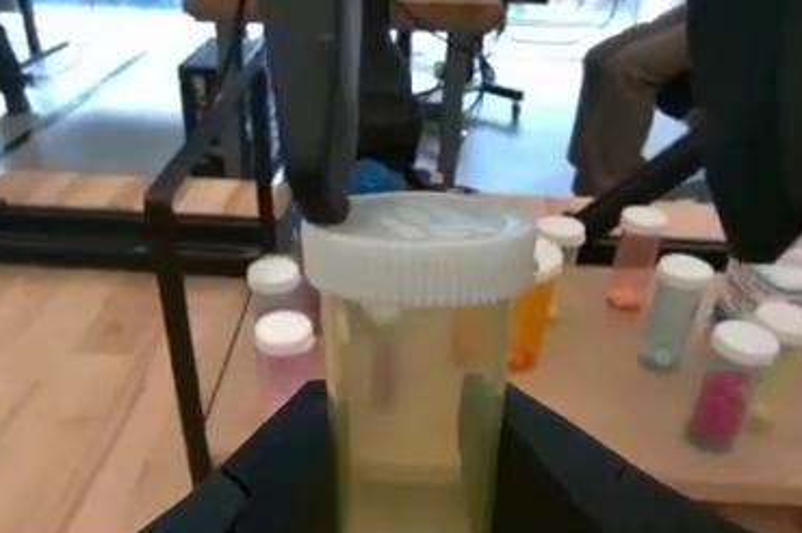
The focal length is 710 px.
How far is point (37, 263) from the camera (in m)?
0.579
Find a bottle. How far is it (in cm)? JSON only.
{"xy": [683, 274], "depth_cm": 36.2}
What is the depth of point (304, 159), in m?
0.079
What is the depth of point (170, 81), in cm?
380.0
